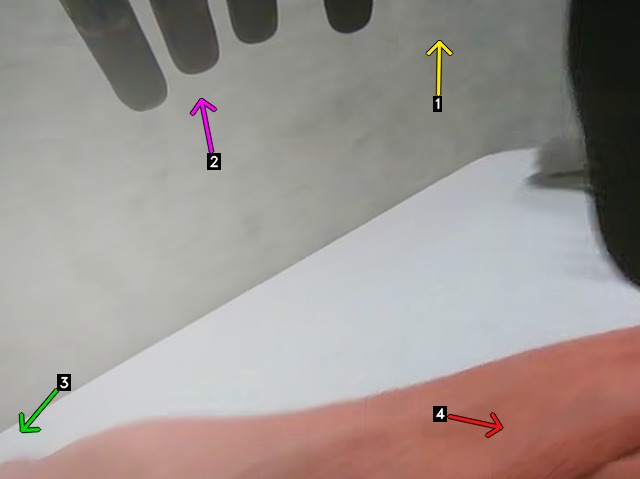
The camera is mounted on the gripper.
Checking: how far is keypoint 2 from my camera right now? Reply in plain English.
Keypoint 2 sits about 657 mm away.

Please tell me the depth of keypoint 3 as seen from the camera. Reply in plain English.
Its depth is about 550 mm.

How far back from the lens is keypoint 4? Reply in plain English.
I'd say 265 mm.

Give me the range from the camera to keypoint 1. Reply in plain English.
I'd estimate 859 mm.

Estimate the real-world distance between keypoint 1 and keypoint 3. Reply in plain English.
The distance is about 738 mm.

